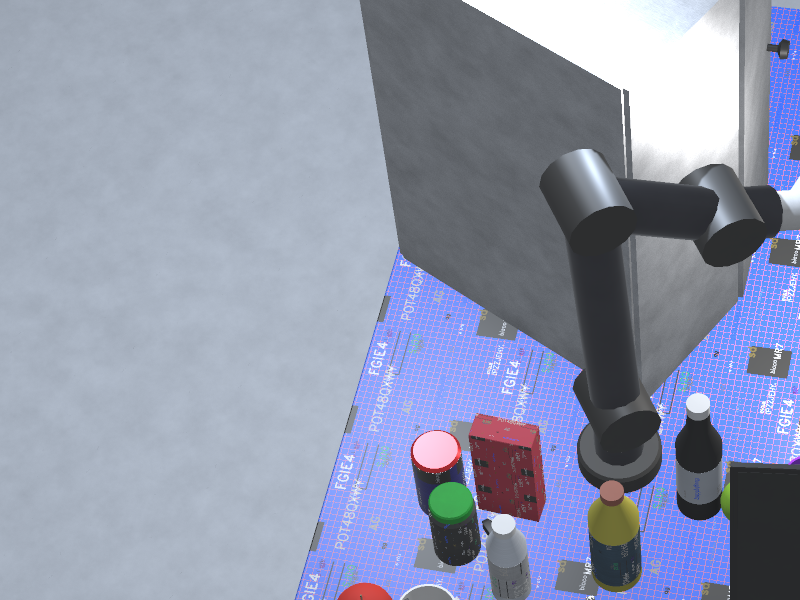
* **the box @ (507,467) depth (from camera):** 3.51 m
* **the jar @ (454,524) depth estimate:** 3.49 m
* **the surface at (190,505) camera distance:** 4.55 m
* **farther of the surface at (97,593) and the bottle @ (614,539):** The surface at (97,593)
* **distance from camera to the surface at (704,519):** 3.58 m
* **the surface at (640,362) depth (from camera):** 3.61 m
